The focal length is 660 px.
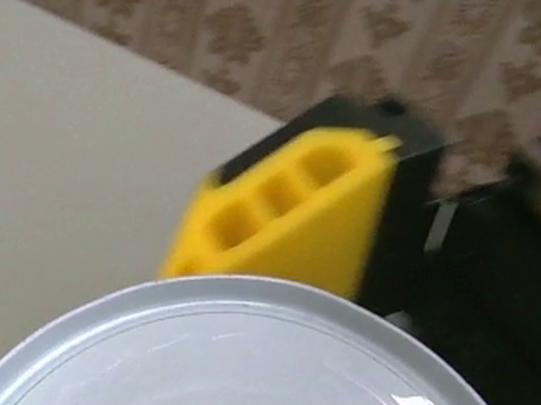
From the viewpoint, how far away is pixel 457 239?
0.166 metres

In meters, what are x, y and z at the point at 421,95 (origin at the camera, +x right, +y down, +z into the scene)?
(0.152, -0.108, 0.686)

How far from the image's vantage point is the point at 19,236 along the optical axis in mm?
183

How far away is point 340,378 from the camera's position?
0.087m

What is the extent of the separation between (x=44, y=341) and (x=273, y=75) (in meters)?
0.657

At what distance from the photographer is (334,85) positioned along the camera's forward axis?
70.6cm

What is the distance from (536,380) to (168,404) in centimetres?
10.1

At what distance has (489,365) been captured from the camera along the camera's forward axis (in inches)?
6.35

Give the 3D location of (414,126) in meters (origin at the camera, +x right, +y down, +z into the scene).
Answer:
(0.032, -0.017, 0.149)

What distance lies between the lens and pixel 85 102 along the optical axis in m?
0.237

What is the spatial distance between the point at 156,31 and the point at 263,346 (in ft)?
2.258

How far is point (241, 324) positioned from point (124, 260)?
0.349 ft

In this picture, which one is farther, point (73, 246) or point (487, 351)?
point (73, 246)

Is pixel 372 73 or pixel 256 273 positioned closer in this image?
pixel 256 273

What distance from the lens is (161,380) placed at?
0.083m

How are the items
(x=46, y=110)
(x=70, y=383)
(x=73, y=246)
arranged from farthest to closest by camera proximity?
(x=46, y=110), (x=73, y=246), (x=70, y=383)

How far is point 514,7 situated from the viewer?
2.010 ft

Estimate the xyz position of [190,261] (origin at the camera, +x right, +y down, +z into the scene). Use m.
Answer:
(-0.016, 0.012, 0.135)

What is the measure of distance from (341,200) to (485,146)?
0.600 meters

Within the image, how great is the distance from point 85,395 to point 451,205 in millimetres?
111

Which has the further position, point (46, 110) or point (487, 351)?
point (46, 110)

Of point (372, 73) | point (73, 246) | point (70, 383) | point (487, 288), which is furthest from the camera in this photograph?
point (372, 73)

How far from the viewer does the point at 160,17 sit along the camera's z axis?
720 millimetres
